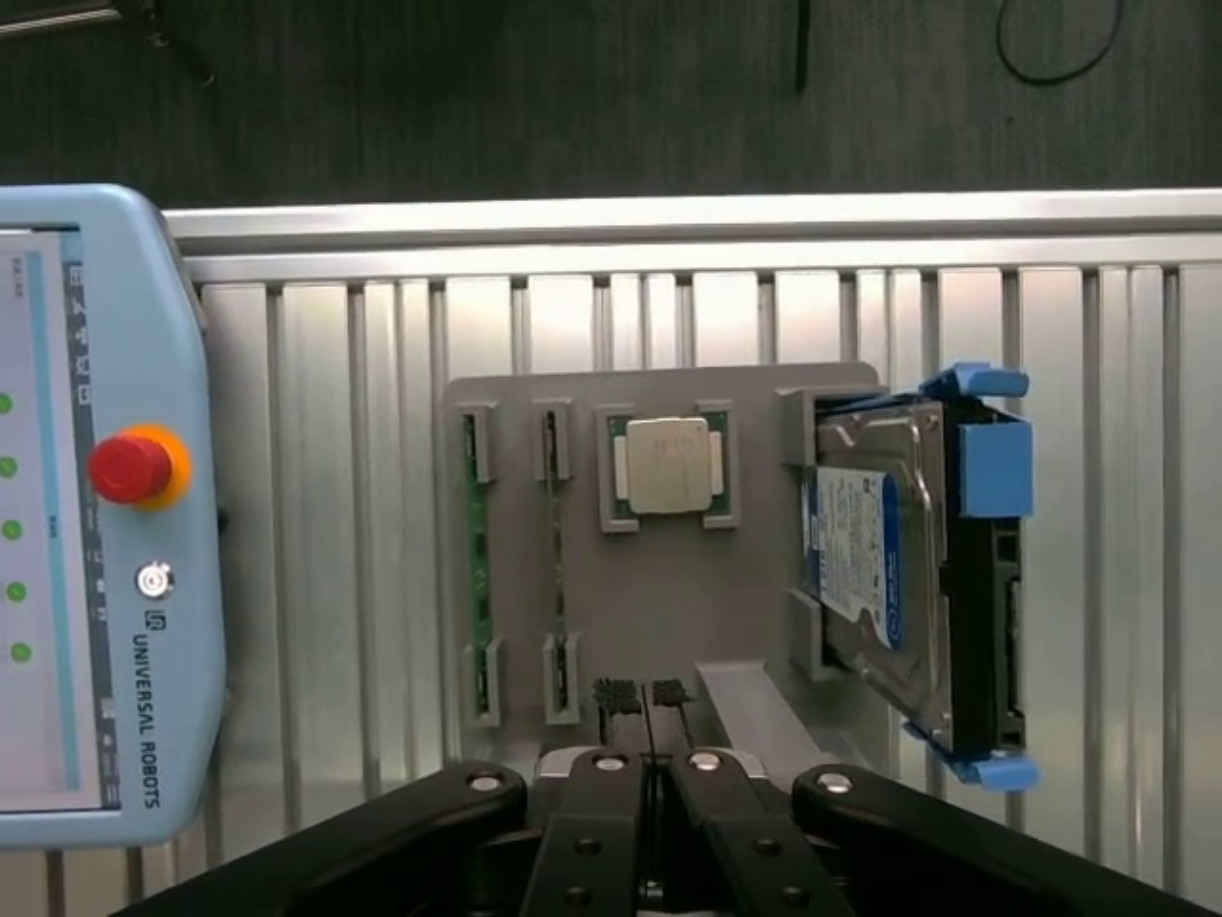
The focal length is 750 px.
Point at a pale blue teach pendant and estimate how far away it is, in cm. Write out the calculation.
Position in the image: (144, 726)
Edges: (112, 186), (112, 845)
Span in pixels = 845 - 186 = 659 px
Actual span: about 29.3 cm
Depth = focal length * actual span / span in pixels = 750 * 29.3 / 659 = 33.3 cm
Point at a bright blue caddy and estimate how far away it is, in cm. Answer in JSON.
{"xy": [997, 469], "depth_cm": 20.6}
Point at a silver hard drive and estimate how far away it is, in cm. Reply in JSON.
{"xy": [888, 553], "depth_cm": 24.9}
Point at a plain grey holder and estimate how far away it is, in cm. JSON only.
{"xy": [631, 593], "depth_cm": 35.9}
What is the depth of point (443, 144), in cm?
120.6
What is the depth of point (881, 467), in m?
0.25
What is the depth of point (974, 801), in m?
0.37
